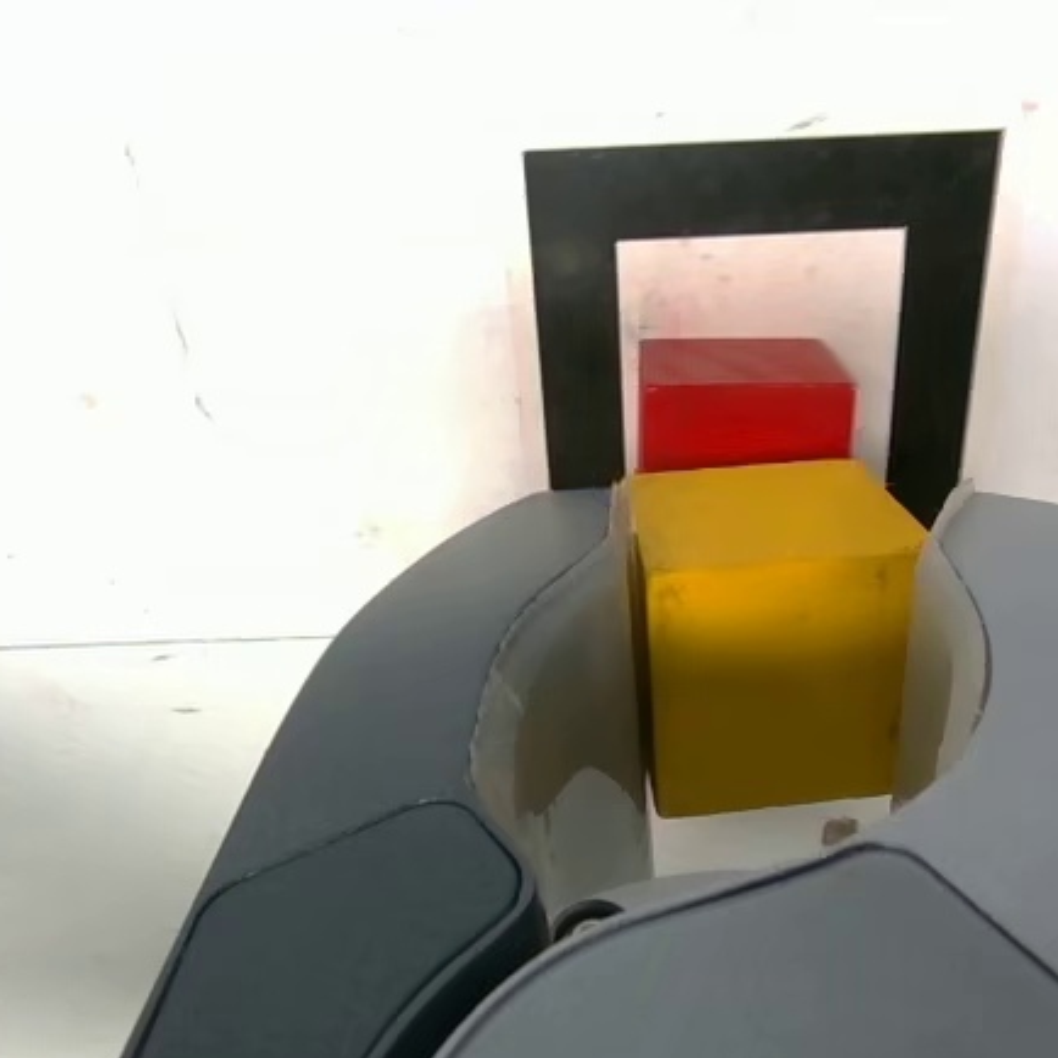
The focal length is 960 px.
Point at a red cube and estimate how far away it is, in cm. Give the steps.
Pixel: (744, 403)
Endpoints: (639, 405), (856, 405)
Size in pixels = 856 − 639 = 217 px
Physical size ≈ 4.1 cm
Depth = focal length × physical size ÷ size in pixels = 960 × 4.1 ÷ 217 = 18.1 cm
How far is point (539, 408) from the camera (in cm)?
21.7
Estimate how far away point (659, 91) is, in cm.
18.8
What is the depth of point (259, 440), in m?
0.218
